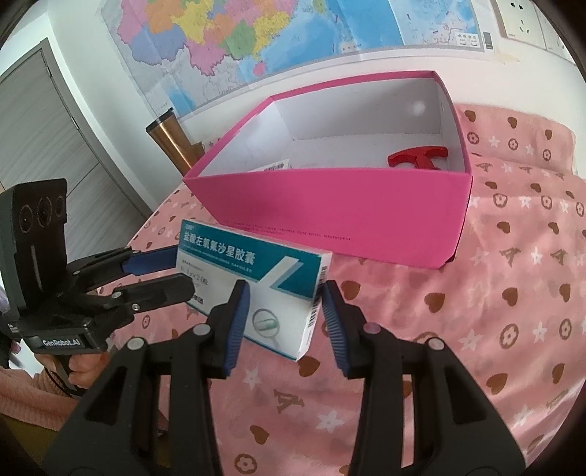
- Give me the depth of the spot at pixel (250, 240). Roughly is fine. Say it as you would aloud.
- one hundred thirty-one millimetres
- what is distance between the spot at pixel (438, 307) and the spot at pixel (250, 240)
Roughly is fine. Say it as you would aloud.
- one hundred fifty-four millimetres
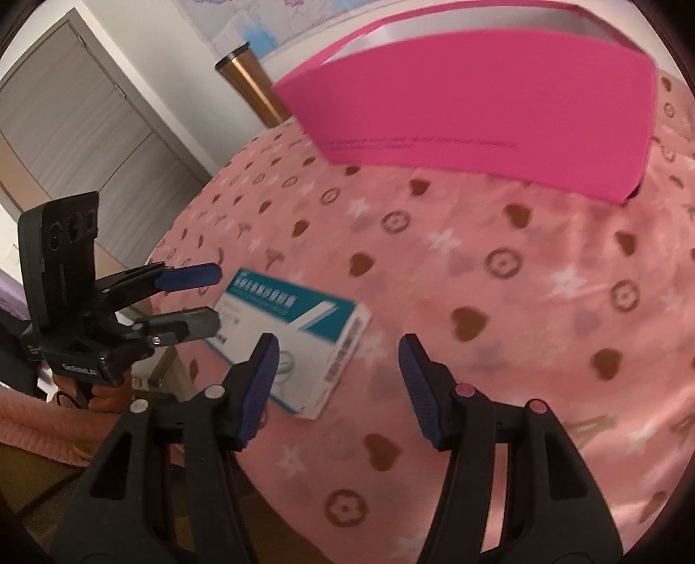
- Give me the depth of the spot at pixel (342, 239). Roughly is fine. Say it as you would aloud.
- one hundred ninety-three millimetres
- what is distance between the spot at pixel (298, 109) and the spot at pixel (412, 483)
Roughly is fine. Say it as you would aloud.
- two hundred eighty-three millimetres
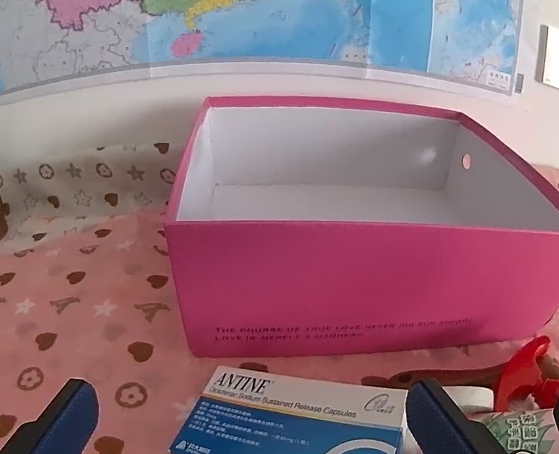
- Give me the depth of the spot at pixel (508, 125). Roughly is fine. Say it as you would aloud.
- four hundred thirty-one millimetres
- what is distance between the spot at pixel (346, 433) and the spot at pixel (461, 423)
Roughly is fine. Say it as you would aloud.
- seventy-eight millimetres
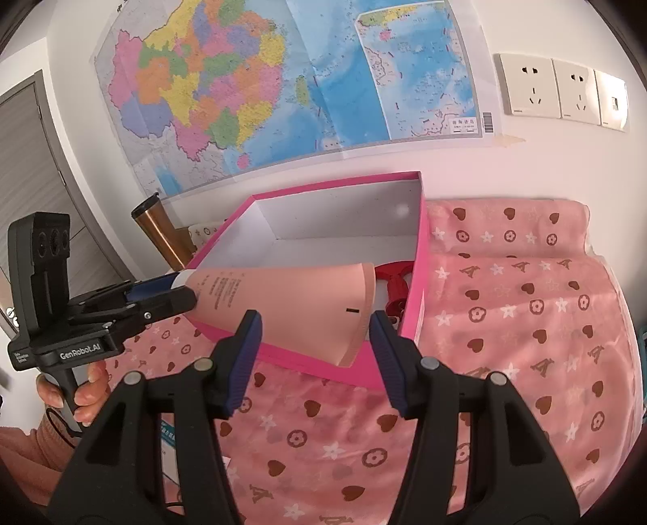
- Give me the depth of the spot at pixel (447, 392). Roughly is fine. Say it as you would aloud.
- fifty-seven millimetres
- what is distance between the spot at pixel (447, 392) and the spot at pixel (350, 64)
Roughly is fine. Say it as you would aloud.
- three hundred fifty-three millimetres
